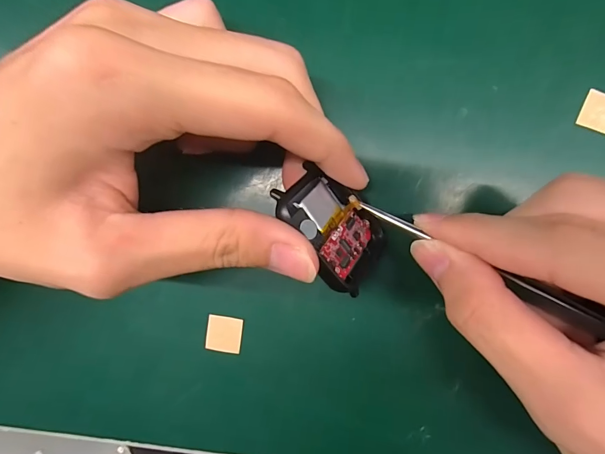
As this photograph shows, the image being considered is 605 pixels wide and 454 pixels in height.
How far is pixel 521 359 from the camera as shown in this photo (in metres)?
0.10

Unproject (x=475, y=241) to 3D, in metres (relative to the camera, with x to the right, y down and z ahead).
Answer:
(0.056, 0.005, 0.113)

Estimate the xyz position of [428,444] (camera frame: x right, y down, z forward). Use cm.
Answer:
(5.5, 9.4, 15.1)

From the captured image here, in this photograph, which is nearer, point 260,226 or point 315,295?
point 260,226

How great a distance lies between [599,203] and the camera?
0.313 feet

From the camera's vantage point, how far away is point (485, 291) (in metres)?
0.11

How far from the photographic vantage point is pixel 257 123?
0.10m

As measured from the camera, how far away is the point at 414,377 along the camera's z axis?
0.15 metres

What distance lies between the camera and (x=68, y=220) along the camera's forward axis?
106 millimetres

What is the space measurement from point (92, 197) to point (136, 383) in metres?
0.10

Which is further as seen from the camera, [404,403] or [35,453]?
[35,453]

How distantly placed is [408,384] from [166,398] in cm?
10.8

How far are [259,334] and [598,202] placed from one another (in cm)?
13.2

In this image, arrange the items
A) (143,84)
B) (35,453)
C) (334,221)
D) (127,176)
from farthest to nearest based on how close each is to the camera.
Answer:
(35,453) → (334,221) → (127,176) → (143,84)

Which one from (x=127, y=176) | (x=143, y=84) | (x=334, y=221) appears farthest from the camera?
(x=334, y=221)

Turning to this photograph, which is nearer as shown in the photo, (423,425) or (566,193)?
(566,193)

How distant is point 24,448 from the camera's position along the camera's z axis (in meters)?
1.00

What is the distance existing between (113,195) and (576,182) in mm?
139

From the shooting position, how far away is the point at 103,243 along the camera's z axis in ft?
0.35

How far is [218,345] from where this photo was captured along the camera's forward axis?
0.16m

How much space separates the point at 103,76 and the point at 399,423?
0.538 feet

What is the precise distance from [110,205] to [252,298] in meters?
0.07

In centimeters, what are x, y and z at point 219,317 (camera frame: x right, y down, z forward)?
(-3.6, 4.0, 16.0)
